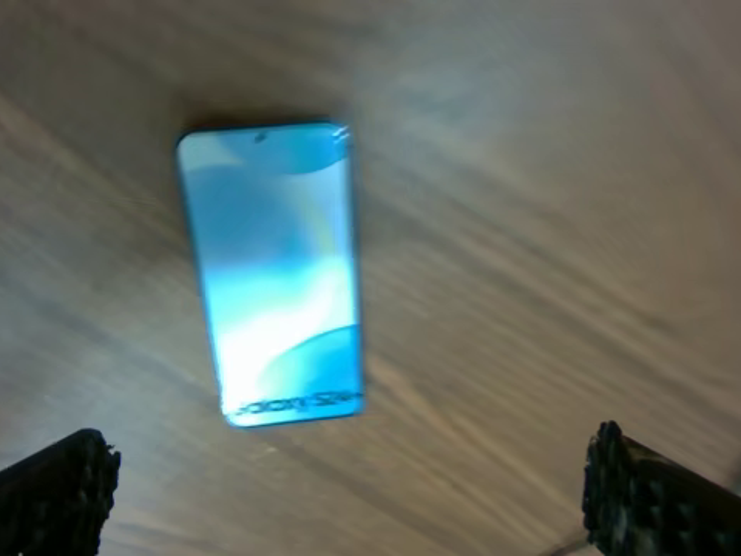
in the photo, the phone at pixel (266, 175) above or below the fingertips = above
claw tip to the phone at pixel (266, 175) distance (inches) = 6.1
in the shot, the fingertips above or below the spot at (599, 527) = above
